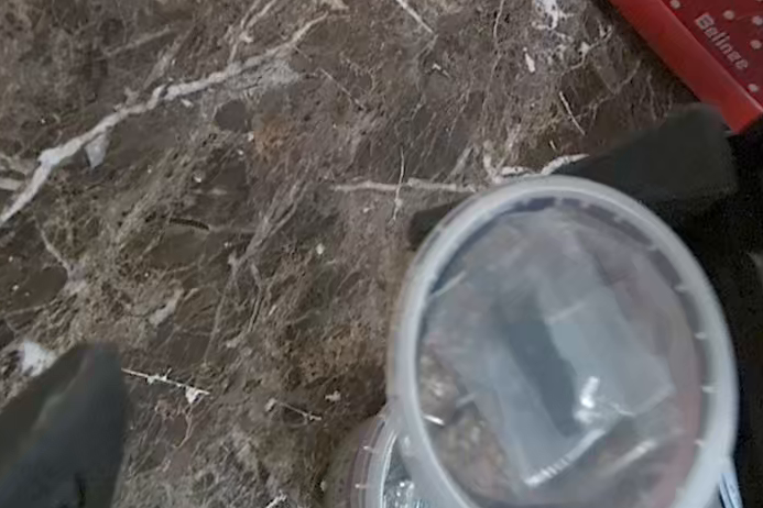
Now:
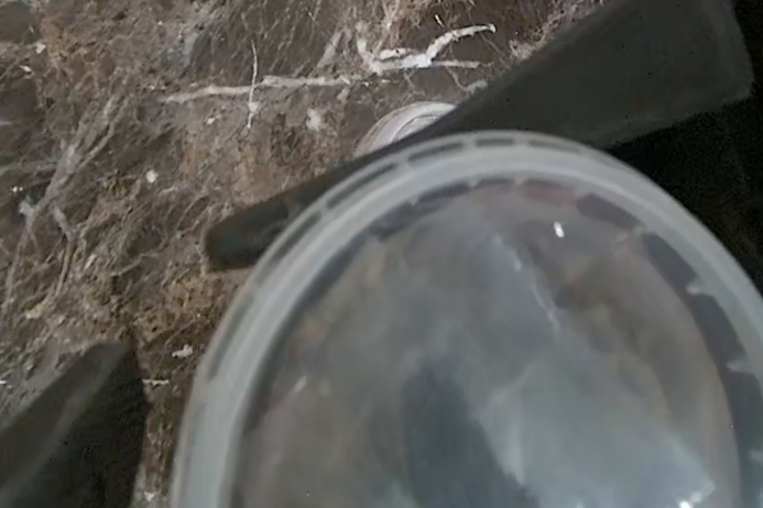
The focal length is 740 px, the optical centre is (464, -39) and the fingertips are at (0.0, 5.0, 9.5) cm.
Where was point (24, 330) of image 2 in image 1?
[224, 355]
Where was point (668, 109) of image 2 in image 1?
[684, 189]
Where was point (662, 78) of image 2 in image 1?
[679, 171]
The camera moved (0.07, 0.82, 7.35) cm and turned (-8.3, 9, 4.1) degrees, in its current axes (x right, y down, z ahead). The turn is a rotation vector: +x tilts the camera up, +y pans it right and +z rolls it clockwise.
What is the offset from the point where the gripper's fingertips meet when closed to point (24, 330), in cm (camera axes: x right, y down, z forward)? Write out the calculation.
In image 1: (224, 355)
Lens distortion: small
With the camera's turn undone = (224, 355) rotated by (8.3, -9, -4.1) degrees = (135, 265)
Shift in x = 135 − 24 = 111 px
Pixels from centre = 135 − 464 = -329 px
Depth = (focal length × move right − pixels from centre × move ahead) ÷ shift = (740 × 0.07 − (-329) × 7.35) ÷ 111 = (51.8 − (-2418.15)) ÷ 111 = 2469.95 ÷ 111 = 22.3 cm
Right of the camera ≈ -13.3 cm
Down from the camera ≈ 10.4 cm
From the fingertips = (right, down, depth) − fingertips = (-13.3, 10.4, 22.3) − (0.0, 5.0, 9.5) = (-13.3, 5.4, 12.8) cm
Would closing now pinch that exact spot? no
